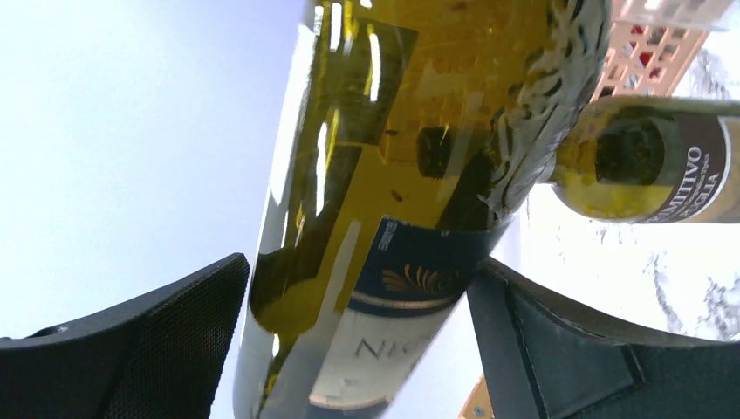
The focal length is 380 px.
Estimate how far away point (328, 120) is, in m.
0.083
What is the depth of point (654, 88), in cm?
37.1
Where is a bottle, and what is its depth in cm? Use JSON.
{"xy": [646, 166], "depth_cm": 19.0}
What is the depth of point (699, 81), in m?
0.346
